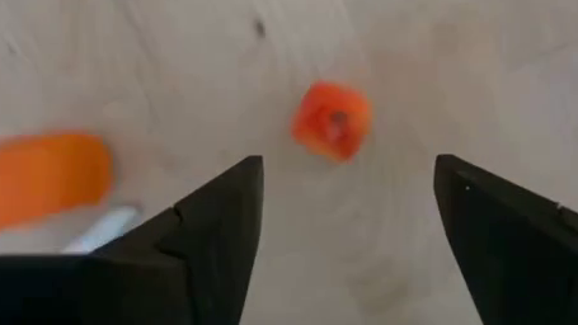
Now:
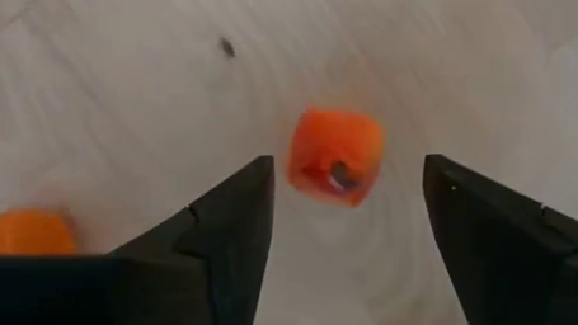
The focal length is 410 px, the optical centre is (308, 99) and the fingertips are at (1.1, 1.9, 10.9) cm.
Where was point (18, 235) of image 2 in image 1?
[66, 157]
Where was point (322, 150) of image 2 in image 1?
[323, 106]
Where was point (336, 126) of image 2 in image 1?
[336, 91]
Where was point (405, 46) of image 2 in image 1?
[398, 46]
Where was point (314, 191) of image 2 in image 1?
[312, 140]
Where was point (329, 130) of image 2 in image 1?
[331, 93]
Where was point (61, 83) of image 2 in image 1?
[125, 37]
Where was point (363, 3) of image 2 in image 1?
[370, 9]
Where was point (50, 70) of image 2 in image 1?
[119, 25]
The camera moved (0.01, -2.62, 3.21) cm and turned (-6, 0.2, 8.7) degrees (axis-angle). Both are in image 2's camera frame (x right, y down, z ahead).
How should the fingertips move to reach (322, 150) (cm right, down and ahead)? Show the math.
Same point in image 1: (323, 106)
Lens distortion: small
Without the rotation = (323, 106) rotated by (6, -0.2, -8.7) degrees = (319, 61)
Parallax in y = 61 − 150 = -89 px
Pixels from centre = 61 − 99 = -38 px
Depth = (focal length × move down − pixels from centre × move ahead) / parallax = (410 × (-2.62) − (-38) × 3.21) / (-89) = (-1074.2 − (-121.98)) / (-89) = -952.22 / (-89) = 10.7 cm
Right of the camera = (x − centre x) × depth / focal length = (322 − 308) × 10.7 / 410 = 0.4 cm
Down from the camera = (y − centre y) × depth / focal length = (150 − 99) × 10.7 / 410 = 1.3 cm
Offset = (right, down, depth) − fingertips = (0.4, 1.3, 10.7) − (1.1, 1.9, 10.9) = (-0.7, -0.6, -0.2) cm
Is that point where the fingertips would close? yes
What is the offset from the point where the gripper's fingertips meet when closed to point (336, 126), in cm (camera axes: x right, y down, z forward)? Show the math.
Same point in image 1: (336, 91)
Lens distortion: small
Without the rotation = (336, 91) rotated by (6, -0.2, -8.7) degrees = (330, 44)
Parallax in y = 44 − 126 = -82 px
Pixels from centre = 44 − 99 = -55 px
Depth = (focal length × move down − pixels from centre × move ahead) / parallax = (410 × (-2.62) − (-55) × 3.21) / (-82) = (-1074.2 − (-176.55)) / (-82) = -897.65 / (-82) = 10.9 cm
Right of the camera = (x − centre x) × depth / focal length = (336 − 308) × 10.9 / 410 = 0.7 cm
Down from the camera = (y − centre y) × depth / focal length = (126 − 99) × 10.9 / 410 = 0.7 cm
Offset = (right, down, depth) − fingertips = (0.7, 0.7, 10.9) − (1.1, 1.9, 10.9) = (-0.4, -1.2, 0.0) cm
Is that point where the fingertips would close? maybe
